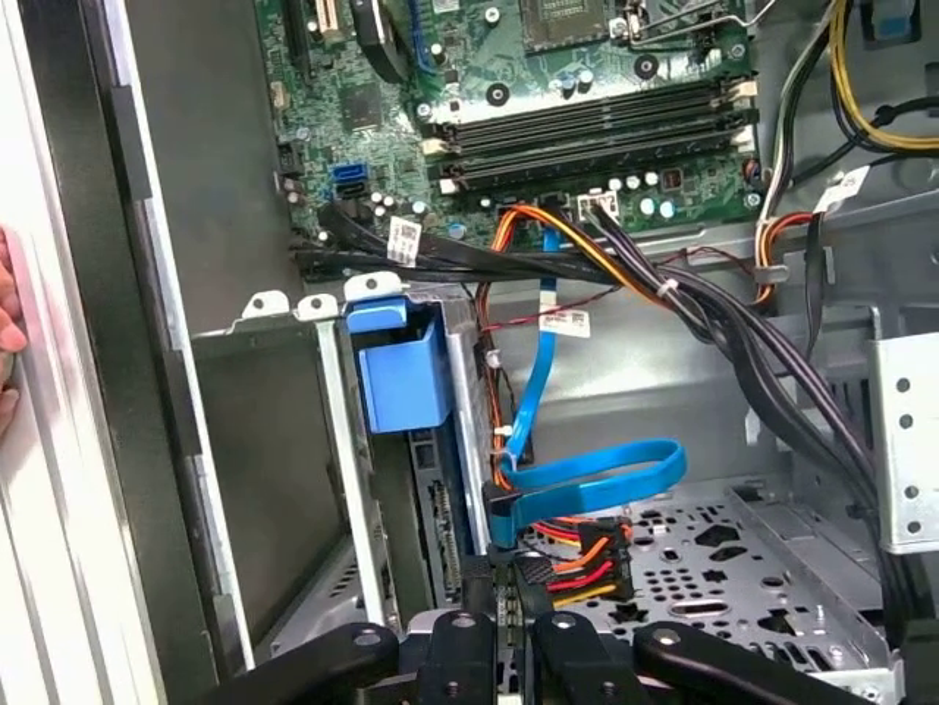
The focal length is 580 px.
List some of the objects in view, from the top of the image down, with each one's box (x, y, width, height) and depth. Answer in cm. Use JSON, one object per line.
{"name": "green motherboard", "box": [257, 0, 503, 244], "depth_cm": 30.3}
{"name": "black RAM slot", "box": [459, 104, 273, 55], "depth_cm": 29.2}
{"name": "black power cable bundle", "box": [292, 203, 321, 80], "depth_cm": 26.4}
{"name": "black power cable bundle", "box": [593, 207, 342, 439], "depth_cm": 22.0}
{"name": "blue plastic latch", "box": [346, 297, 62, 38], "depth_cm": 16.8}
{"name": "blue plastic latch", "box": [358, 317, 95, 116], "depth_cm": 17.6}

